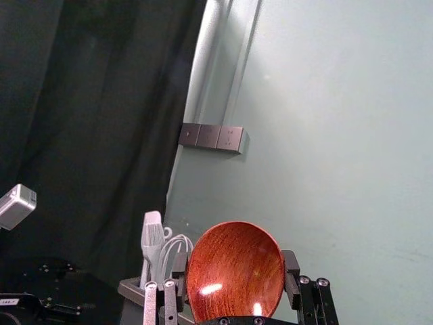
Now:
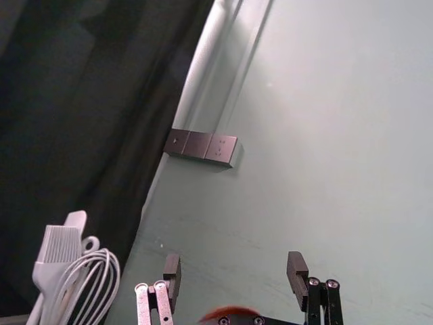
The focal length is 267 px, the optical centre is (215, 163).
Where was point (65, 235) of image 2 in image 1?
[156, 228]
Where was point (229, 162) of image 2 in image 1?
[237, 149]
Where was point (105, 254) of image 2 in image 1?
[182, 237]
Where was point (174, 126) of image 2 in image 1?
[185, 121]
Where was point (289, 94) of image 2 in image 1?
[285, 84]
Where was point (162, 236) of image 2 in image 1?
[186, 217]
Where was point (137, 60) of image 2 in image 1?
[147, 66]
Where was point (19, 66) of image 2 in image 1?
[55, 89]
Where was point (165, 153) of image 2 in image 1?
[180, 145]
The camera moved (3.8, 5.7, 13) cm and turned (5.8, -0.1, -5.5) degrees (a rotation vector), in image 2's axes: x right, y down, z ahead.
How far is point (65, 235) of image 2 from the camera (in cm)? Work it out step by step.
In image 1: (156, 228)
Lens distortion: small
Without the rotation = (156, 228) rotated by (-5.8, 0.1, 5.5) degrees = (147, 251)
Disparity in x = 147 - 65 = 82 px
Pixels from centre = 147 - 215 = -68 px
Depth = (focal length * move right - pixels from centre * move ahead) / disparity = (267 * 3.8 - (-68) * 13) / 82 = (1014.6 - (-884)) / 82 = 1898.6 / 82 = 23.2 cm
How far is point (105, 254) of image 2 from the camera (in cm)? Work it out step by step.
In image 1: (182, 237)
Lens distortion: small
Without the rotation = (182, 237) rotated by (-5.8, 0.1, 5.5) degrees = (173, 263)
Disparity in x = 173 - 105 = 68 px
Pixels from centre = 173 - 215 = -42 px
Depth = (focal length * move right - pixels from centre * move ahead) / disparity = (267 * 3.8 - (-42) * 13) / 68 = (1014.6 - (-546)) / 68 = 1560.6 / 68 = 22.9 cm
